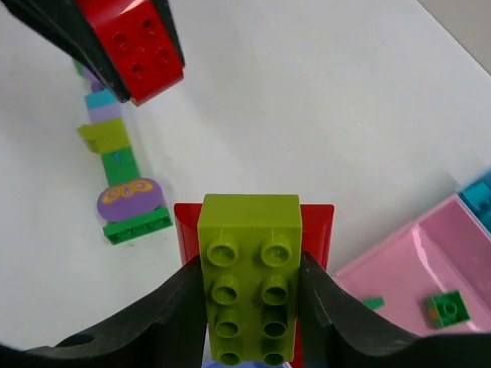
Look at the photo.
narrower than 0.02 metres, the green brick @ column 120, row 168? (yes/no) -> no
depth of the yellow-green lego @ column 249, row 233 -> 0.121 metres
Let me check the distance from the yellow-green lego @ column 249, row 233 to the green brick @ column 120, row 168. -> 0.318 metres
